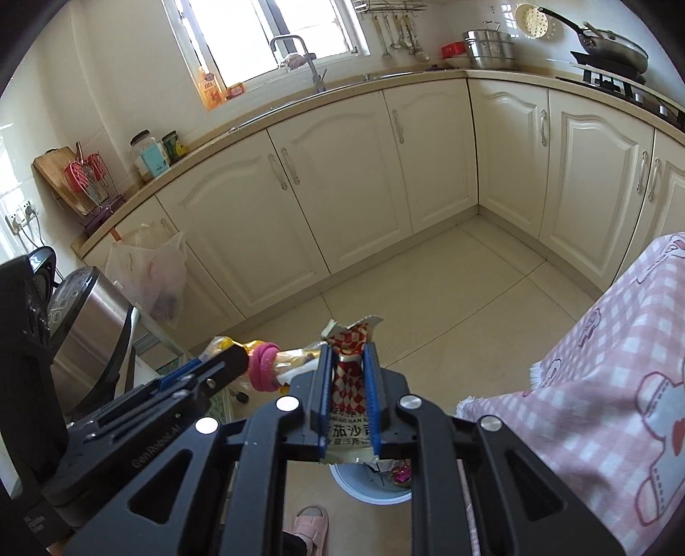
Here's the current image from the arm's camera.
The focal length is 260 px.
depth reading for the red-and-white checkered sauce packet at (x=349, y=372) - 108 mm
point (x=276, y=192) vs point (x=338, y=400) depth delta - 730 mm
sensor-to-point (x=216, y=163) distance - 686 mm
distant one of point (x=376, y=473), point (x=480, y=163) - point (x=480, y=163)
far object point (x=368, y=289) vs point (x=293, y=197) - point (x=368, y=289)
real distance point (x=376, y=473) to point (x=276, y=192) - 920 mm
